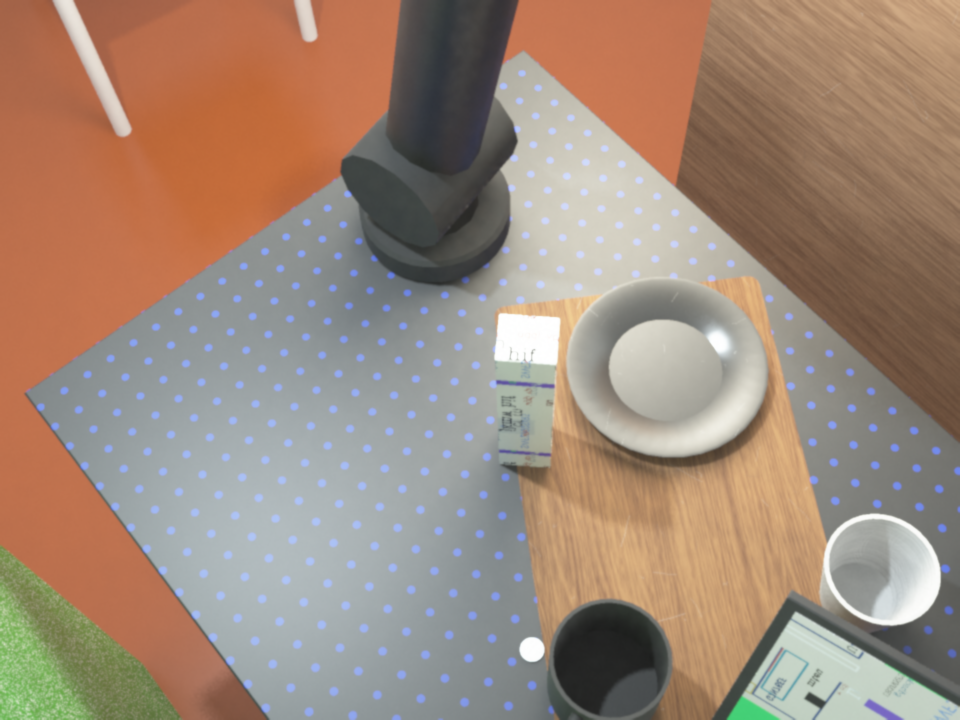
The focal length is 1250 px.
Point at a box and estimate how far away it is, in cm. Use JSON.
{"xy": [526, 388], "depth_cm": 93.6}
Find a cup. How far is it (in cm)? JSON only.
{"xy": [878, 573], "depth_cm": 102.2}
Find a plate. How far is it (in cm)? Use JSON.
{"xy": [667, 367], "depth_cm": 111.1}
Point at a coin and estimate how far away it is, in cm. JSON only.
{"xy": [532, 649], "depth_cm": 100.6}
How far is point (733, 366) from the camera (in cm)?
110.5
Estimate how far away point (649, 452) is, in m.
1.063
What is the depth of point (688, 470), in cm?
107.1
